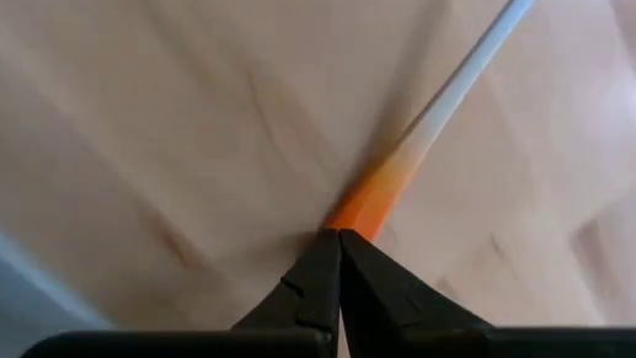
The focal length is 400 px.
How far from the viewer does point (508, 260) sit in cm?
13.4

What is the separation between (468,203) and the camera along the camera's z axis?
0.123m

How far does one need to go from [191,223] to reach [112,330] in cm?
3.2

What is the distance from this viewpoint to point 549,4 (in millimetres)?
116

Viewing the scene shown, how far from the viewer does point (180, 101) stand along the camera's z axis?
0.274 ft

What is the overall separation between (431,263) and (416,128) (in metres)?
0.043

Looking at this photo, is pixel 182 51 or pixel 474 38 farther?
pixel 474 38

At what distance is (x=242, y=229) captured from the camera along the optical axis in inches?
3.80

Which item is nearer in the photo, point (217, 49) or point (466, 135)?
point (217, 49)

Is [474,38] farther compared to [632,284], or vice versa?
[632,284]

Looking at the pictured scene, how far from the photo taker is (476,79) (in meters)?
0.109

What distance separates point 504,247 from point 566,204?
2.7 centimetres

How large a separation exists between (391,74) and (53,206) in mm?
85

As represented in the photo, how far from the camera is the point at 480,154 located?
0.396 feet

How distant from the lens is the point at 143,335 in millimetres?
34

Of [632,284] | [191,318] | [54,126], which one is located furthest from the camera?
[632,284]

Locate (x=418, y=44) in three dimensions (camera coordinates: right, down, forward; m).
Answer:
(0.026, -0.035, 0.105)

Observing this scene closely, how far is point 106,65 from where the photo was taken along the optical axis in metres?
0.077

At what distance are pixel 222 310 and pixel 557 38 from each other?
0.122 m

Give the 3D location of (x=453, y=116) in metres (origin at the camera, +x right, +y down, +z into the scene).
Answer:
(0.038, -0.018, 0.115)

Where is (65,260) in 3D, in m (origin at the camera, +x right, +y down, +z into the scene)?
(-0.056, 0.018, 0.086)

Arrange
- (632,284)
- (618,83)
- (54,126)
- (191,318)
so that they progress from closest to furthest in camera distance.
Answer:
1. (54,126)
2. (191,318)
3. (618,83)
4. (632,284)
